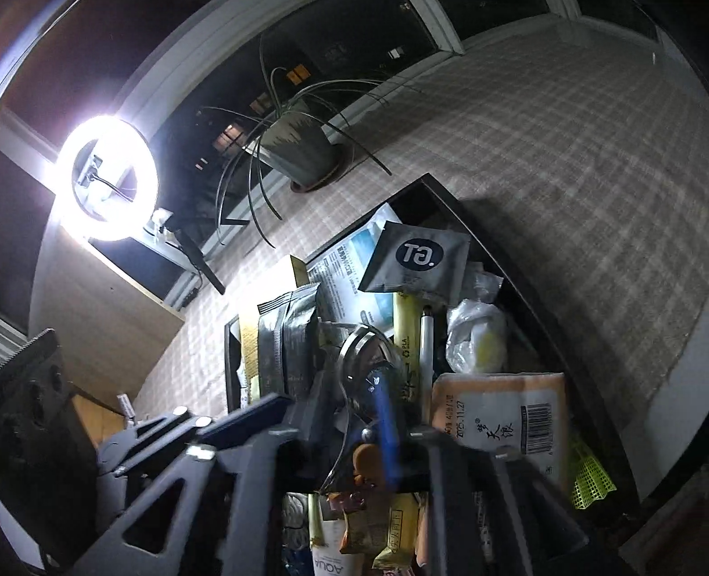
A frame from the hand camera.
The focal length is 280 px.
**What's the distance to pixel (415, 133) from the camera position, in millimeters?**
roughly 397mm

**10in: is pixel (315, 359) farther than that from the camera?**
no

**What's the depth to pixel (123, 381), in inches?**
roughly 22.9in

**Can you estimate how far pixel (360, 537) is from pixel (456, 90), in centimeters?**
roughly 63.6cm

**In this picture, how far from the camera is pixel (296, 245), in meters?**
roughly 0.420m

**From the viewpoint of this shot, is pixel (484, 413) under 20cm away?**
yes

